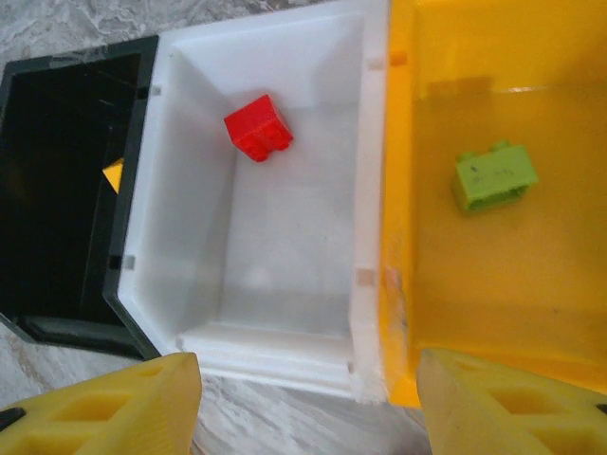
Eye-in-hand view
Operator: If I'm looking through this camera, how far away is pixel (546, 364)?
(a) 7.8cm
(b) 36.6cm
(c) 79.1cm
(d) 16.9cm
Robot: d
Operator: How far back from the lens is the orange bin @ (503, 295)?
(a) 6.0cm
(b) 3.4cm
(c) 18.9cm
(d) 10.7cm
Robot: c
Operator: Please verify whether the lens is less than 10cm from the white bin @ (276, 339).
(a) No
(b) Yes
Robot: a
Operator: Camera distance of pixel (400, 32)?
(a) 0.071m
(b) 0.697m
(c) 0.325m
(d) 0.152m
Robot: d
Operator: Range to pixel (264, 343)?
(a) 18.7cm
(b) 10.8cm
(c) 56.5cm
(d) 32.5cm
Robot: a
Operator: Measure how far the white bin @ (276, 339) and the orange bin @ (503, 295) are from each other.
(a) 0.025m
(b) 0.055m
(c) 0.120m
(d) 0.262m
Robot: c
